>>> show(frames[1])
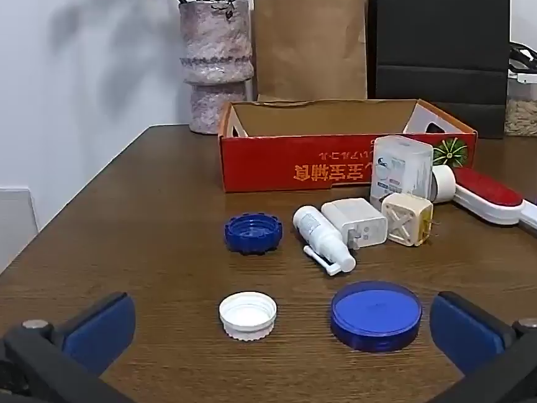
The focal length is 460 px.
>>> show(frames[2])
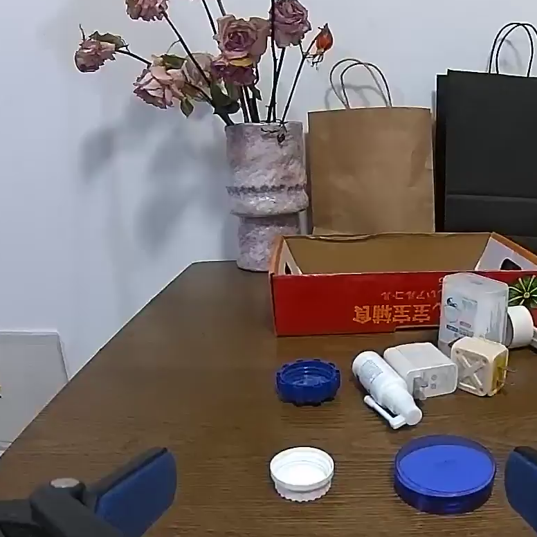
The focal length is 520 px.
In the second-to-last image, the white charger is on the right.
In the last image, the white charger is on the right.
